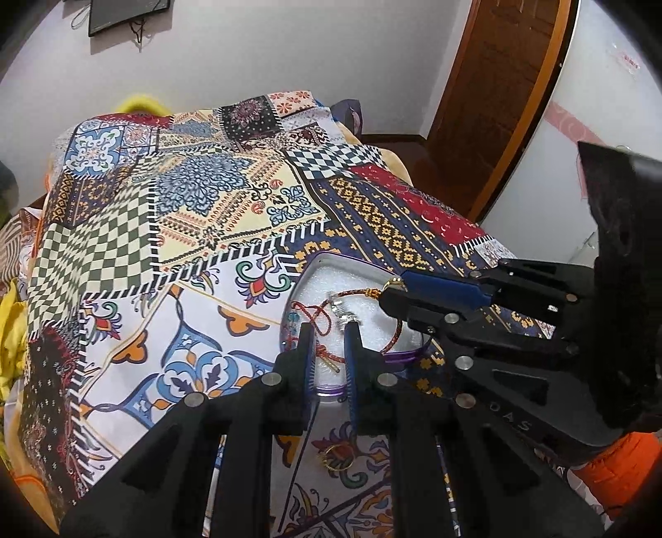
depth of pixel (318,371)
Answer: ~14.2cm
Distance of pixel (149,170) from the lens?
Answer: ~31.2cm
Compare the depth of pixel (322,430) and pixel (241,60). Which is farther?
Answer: pixel (241,60)
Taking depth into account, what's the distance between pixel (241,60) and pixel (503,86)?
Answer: ~161.9cm
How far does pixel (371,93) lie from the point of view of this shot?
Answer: ~141.9cm
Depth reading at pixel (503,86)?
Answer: ~108.2cm
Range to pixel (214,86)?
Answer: ~93.7cm
